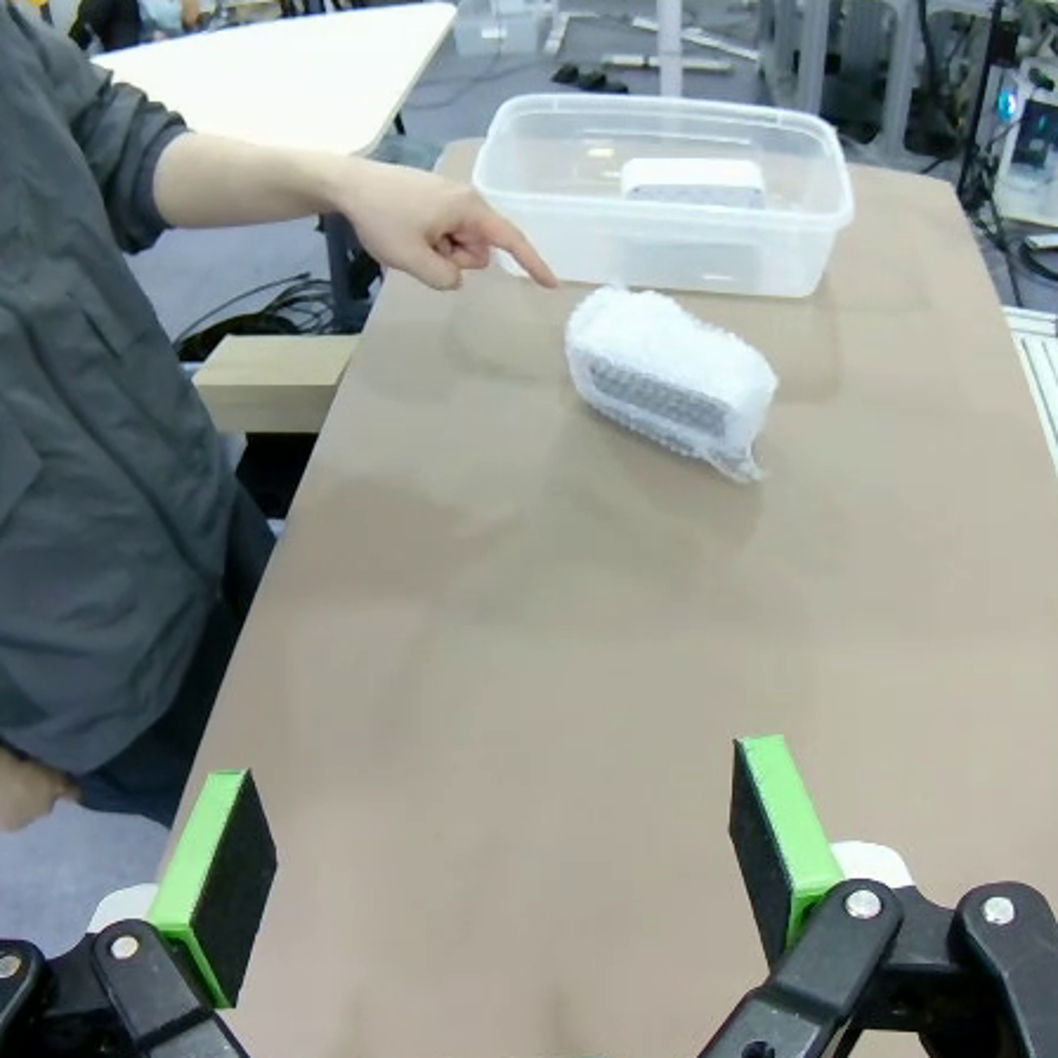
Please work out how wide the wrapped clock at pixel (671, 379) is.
9.3 centimetres

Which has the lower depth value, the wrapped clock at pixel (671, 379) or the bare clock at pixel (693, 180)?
the wrapped clock

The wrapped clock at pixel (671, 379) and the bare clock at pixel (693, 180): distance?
27.4 centimetres

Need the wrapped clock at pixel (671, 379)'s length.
15.7 centimetres

